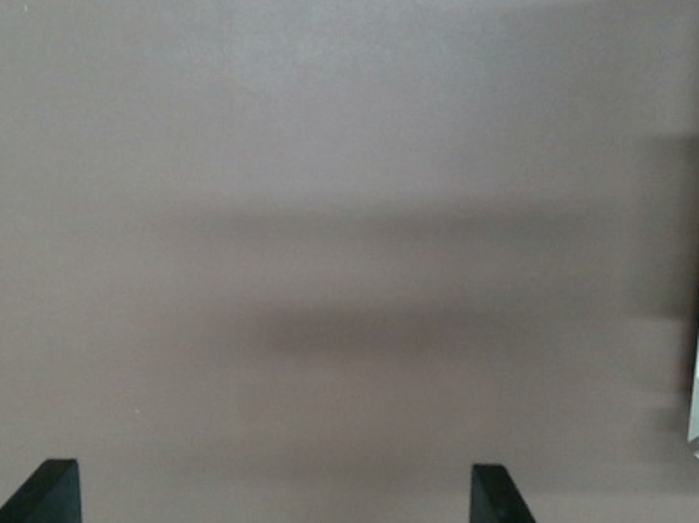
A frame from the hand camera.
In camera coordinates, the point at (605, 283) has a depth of 54.7 cm.
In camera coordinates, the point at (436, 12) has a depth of 49.6 cm.
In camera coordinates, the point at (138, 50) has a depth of 50.0 cm.
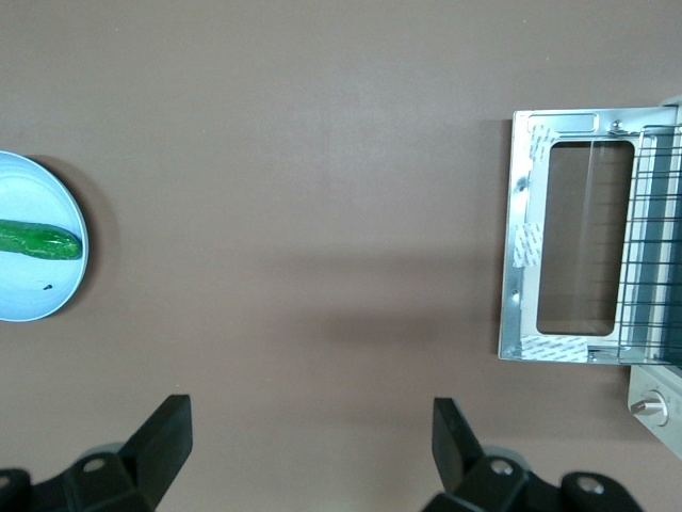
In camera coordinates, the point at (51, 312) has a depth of 55.0 cm.
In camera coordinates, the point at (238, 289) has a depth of 54.9 cm.
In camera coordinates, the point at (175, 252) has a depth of 54.7 cm.
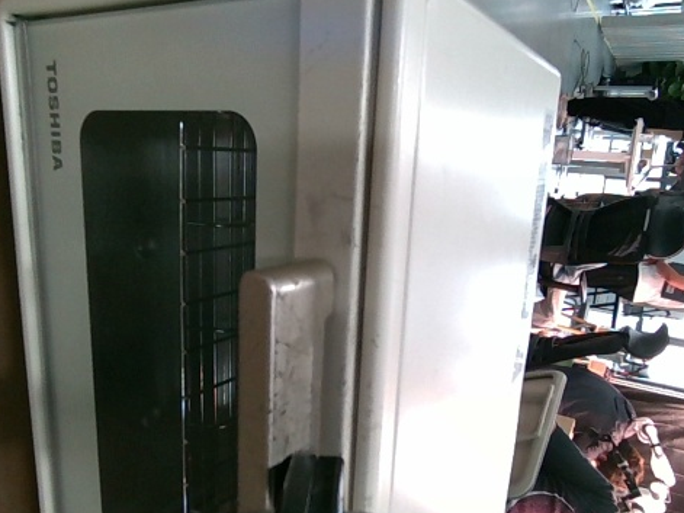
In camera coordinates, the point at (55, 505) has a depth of 27.3 cm.
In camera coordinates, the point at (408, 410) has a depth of 18.0 cm.
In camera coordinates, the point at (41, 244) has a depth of 25.1 cm.
